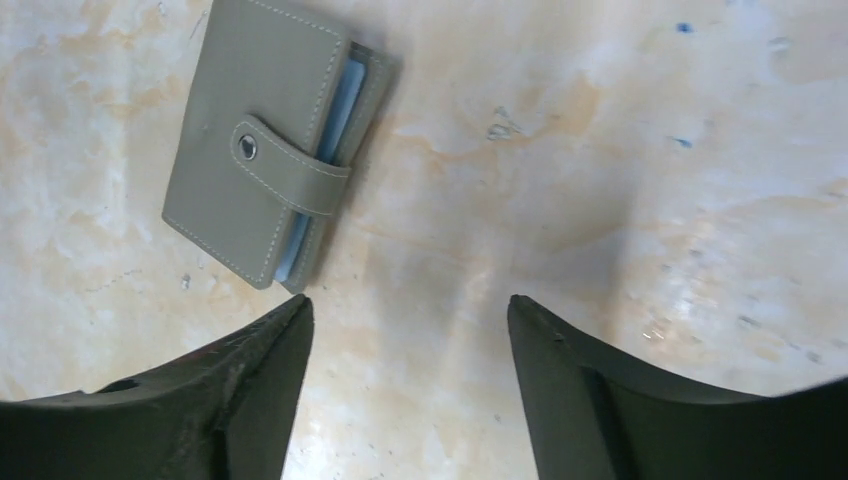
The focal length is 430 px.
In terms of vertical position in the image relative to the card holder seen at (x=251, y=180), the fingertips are further down.
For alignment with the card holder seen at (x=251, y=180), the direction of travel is left.
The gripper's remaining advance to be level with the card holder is 4.3 cm.
